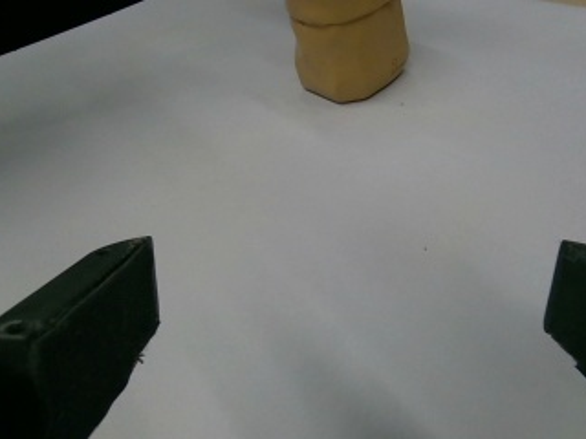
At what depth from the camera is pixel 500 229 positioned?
0.191m

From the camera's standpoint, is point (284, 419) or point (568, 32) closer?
point (284, 419)

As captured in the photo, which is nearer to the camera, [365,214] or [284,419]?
[284,419]

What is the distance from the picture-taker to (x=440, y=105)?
0.877ft

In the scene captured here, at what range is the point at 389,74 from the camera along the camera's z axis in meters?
0.283

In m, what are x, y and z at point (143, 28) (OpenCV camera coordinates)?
(-0.176, -0.227, 0.478)

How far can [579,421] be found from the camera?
132 mm

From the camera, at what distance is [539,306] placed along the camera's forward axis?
6.36 inches

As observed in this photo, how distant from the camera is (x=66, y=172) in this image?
0.982ft

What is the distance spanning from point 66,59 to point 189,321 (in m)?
0.401

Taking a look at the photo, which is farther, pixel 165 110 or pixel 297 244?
pixel 165 110

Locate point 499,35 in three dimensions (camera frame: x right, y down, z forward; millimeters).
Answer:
(167, -149, 314)

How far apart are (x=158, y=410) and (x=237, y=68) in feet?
0.951

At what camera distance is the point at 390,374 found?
0.512ft

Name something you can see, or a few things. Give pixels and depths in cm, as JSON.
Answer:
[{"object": "tan holder", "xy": [348, 46], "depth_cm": 25.6}]

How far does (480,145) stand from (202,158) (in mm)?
181

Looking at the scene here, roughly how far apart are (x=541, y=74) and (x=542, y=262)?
0.544 feet

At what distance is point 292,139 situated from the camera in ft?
0.893
